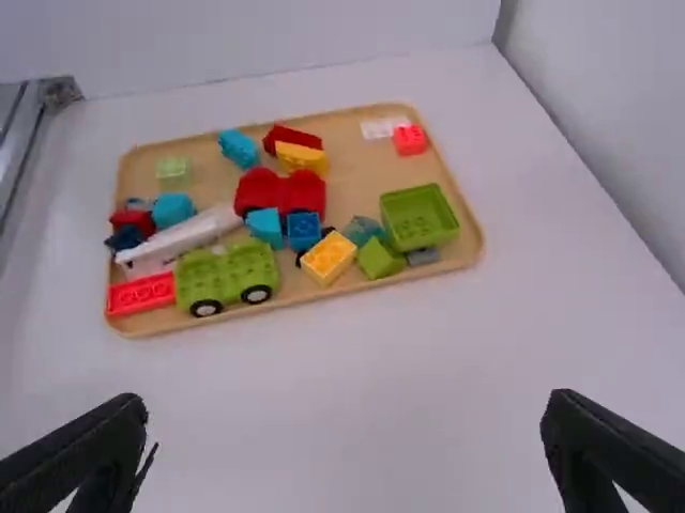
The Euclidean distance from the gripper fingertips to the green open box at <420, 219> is 35 cm.
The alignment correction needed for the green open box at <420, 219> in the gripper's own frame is 8 cm right and 8 cm down.
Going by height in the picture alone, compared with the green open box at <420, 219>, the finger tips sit lower.
